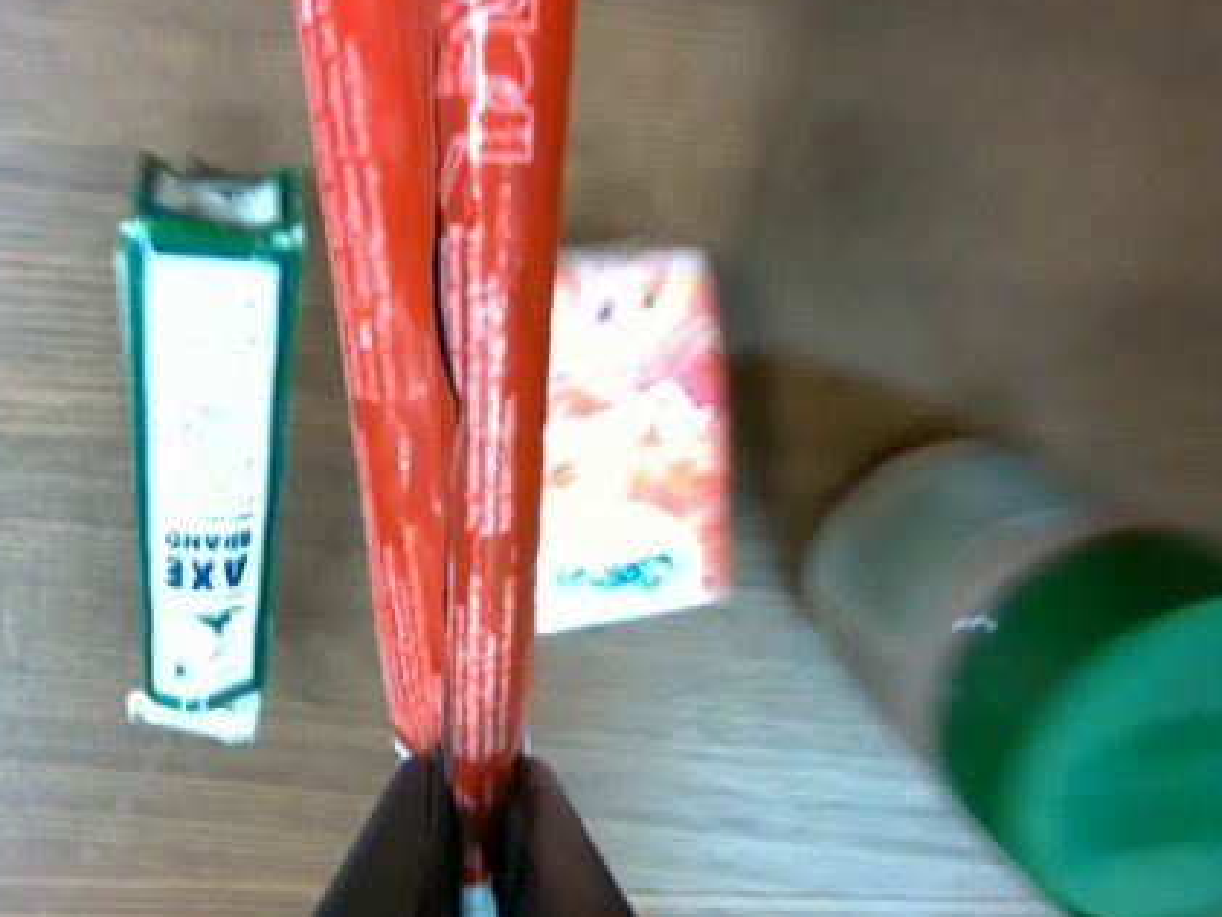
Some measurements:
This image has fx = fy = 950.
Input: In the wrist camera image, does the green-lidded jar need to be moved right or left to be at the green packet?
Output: left
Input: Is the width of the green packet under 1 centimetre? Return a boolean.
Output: false
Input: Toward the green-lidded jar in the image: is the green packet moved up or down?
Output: down
